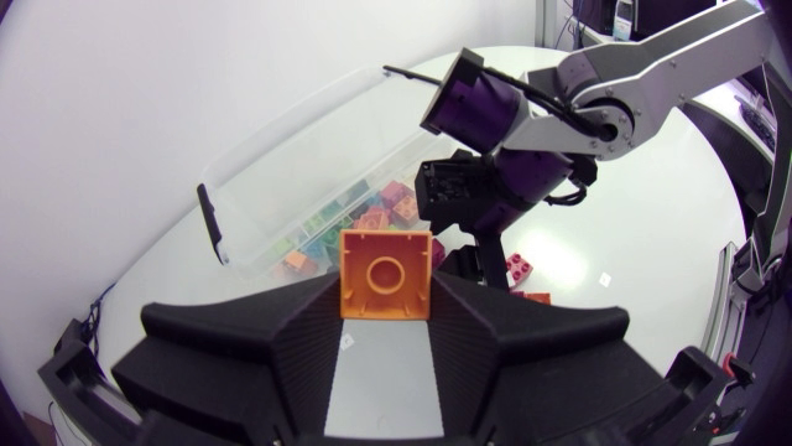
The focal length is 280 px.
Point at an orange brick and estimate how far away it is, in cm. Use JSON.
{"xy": [386, 273], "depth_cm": 9.9}
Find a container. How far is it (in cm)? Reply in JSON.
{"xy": [297, 124], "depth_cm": 34.3}
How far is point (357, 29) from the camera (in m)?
0.58
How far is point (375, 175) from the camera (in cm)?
22.6
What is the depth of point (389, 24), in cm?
62.7
